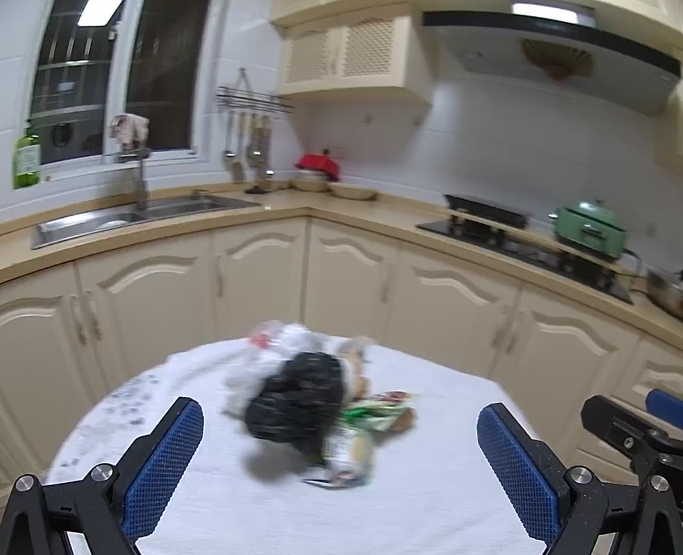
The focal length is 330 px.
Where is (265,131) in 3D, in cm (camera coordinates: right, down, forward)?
(-40.5, -79.9, 169.9)

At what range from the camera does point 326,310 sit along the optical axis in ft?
4.91

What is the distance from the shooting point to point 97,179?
110.1 centimetres

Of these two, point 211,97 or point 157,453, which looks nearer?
point 157,453

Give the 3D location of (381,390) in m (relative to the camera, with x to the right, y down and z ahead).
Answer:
(0.051, 0.141, 0.409)

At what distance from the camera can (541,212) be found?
1.34m

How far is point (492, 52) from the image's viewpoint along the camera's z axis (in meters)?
1.03

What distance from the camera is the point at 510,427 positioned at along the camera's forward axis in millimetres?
91

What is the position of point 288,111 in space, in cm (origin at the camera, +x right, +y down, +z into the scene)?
(-30.3, -96.2, 178.0)

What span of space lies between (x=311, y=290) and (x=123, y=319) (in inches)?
33.25

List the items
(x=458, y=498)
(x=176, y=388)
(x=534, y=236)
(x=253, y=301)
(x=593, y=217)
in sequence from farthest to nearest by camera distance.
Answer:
(x=253, y=301) > (x=534, y=236) > (x=593, y=217) > (x=176, y=388) > (x=458, y=498)

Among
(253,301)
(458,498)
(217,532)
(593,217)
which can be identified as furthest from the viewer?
(253,301)

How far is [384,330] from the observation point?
1.33 m

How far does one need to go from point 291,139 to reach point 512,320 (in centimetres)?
153.6

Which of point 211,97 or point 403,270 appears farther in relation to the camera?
point 211,97

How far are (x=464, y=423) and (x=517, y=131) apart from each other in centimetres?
145.0

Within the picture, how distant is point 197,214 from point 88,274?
1.311 ft

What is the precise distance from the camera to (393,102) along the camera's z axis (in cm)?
161.3

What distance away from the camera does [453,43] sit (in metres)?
1.05

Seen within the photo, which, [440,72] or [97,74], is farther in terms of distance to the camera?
[440,72]

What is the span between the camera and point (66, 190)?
994mm

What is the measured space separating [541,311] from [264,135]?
1558mm

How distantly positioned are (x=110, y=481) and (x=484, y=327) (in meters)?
1.15
